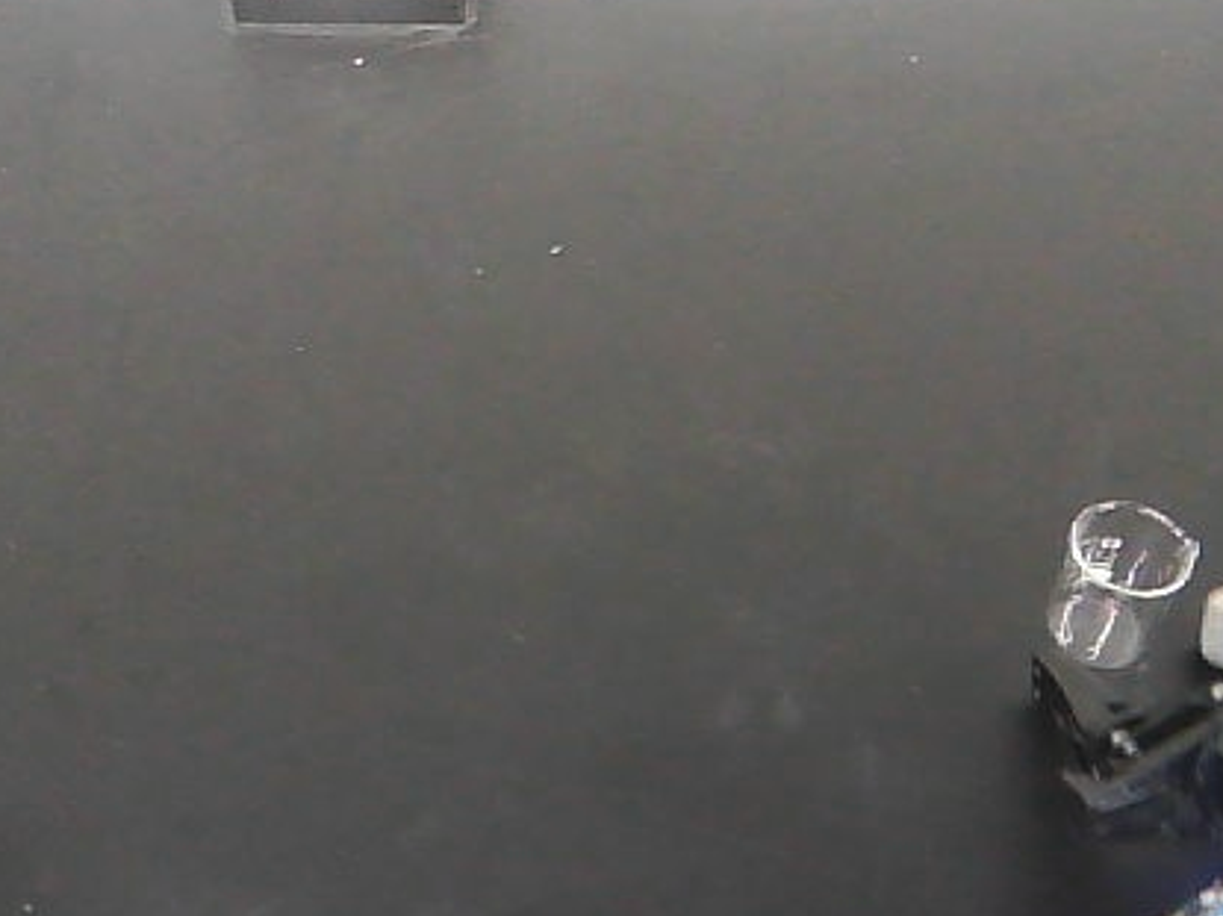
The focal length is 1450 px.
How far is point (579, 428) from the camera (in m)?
0.70
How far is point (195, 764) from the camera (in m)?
0.58
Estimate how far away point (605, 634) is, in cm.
62.7
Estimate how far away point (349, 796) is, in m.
0.58
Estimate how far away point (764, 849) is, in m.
0.56
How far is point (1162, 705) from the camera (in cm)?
52.8
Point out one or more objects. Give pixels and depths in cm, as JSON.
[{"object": "small clear glass beaker", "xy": [1124, 558], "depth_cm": 61.7}]
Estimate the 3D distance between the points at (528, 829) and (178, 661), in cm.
17.3
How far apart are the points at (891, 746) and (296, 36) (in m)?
0.61
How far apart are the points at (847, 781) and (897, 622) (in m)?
0.08
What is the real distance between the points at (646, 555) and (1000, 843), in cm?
19.8
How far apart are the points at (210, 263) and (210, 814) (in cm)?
34.7
